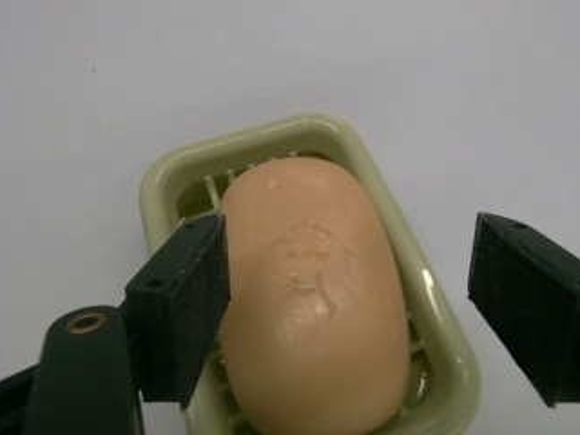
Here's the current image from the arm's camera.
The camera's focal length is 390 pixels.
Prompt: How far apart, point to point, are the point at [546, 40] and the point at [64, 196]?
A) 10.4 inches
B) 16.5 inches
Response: A) 10.4 inches

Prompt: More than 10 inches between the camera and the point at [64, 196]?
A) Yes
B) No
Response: B) No

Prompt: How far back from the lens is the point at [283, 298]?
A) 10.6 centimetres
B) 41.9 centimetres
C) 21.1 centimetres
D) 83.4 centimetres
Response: A) 10.6 centimetres

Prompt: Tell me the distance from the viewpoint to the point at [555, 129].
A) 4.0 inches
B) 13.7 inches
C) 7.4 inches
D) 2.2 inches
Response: C) 7.4 inches

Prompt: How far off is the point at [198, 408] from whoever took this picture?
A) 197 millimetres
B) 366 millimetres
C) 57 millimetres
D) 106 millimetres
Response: D) 106 millimetres

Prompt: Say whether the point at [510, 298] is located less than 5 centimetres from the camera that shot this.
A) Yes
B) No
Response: B) No

